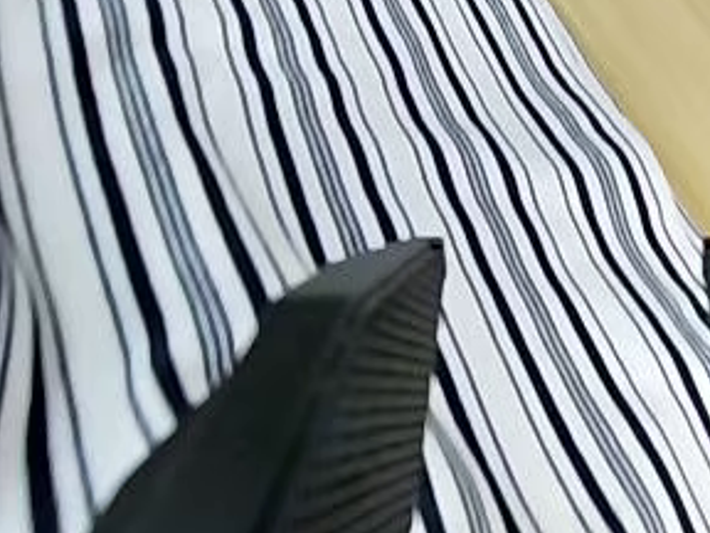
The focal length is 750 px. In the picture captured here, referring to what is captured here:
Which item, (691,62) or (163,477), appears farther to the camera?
(691,62)

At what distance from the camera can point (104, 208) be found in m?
0.199

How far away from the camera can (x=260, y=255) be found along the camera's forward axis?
202 millimetres

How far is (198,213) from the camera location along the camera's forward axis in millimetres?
204

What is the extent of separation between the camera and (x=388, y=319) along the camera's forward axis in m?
0.080

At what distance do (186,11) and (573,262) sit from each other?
0.138 metres

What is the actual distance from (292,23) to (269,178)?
0.196ft

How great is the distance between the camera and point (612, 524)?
0.598 ft

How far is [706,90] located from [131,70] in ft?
0.665

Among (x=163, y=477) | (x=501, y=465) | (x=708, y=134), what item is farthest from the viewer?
(x=708, y=134)

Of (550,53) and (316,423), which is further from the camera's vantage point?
(550,53)

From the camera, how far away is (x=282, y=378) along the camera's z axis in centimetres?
6.9

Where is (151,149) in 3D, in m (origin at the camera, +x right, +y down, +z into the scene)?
(-0.052, -0.031, 0.210)

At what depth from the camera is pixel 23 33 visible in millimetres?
217

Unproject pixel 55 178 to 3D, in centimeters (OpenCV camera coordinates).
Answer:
(-7.1, -2.2, 19.9)

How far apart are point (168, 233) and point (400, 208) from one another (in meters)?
0.061

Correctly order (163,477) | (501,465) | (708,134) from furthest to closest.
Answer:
(708,134) → (501,465) → (163,477)

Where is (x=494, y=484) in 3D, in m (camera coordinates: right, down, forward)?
(0.034, 0.053, 0.184)

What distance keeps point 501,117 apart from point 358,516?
0.609 feet

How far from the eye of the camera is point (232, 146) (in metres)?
0.216

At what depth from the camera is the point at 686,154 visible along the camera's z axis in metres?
0.250

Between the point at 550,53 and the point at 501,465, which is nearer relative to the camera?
the point at 501,465

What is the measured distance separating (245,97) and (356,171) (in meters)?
0.039
